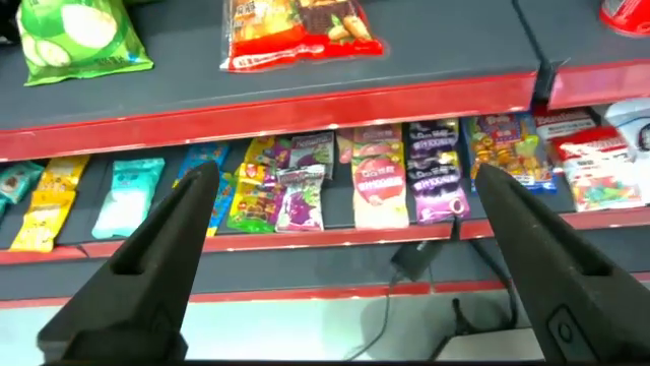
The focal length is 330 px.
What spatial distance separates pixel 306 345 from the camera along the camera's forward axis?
1.065m

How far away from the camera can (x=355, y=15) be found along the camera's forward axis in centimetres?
34.3

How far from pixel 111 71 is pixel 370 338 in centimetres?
97.2

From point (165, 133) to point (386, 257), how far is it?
2.673ft

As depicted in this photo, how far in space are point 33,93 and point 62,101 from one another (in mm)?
57

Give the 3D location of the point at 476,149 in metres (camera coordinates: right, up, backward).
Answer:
(0.329, 0.092, -0.718)

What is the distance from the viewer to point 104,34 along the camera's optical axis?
0.389 metres

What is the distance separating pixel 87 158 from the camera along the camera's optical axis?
906 millimetres

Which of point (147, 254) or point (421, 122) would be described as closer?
point (147, 254)

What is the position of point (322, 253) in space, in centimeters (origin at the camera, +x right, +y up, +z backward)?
(-0.8, -20.1, -108.9)

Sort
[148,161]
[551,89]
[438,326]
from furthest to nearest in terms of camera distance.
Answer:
[438,326] → [148,161] → [551,89]

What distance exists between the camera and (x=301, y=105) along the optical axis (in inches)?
14.09

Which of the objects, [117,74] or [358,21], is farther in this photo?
[117,74]

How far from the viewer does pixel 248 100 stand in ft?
1.193

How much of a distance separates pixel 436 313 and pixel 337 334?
0.318 metres

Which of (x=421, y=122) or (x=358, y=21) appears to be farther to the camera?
(x=421, y=122)

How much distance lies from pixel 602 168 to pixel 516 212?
764 millimetres

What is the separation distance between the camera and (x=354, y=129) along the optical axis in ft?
2.629

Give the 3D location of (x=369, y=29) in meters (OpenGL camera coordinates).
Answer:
(0.049, 0.179, -0.364)

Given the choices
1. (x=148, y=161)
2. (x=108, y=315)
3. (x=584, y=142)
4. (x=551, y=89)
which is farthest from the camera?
(x=148, y=161)

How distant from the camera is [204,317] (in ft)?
3.713

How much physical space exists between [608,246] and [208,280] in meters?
1.254

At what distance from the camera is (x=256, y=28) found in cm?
36.1
